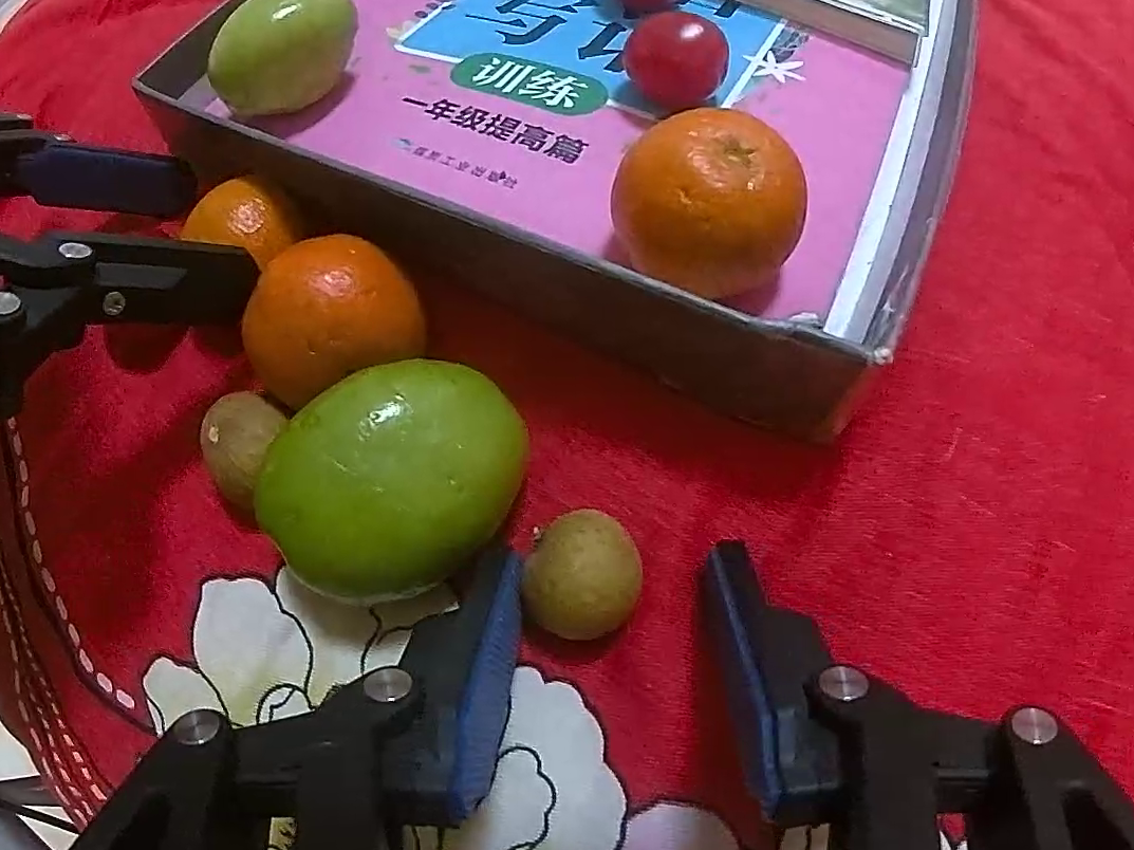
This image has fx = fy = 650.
[request] Would shifting the green fruit at pixel (391, 479) to the right, in the camera's view, reduce its clearance from the small brown fruit at pixel (579, 573)? Format: JSON
[reply] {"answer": "yes"}
[request] From the camera's view, would pushing the small brown fruit at pixel (579, 573) on its right side make it slide toward the green fruit at pixel (391, 479)? Format: JSON
[reply] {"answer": "yes"}
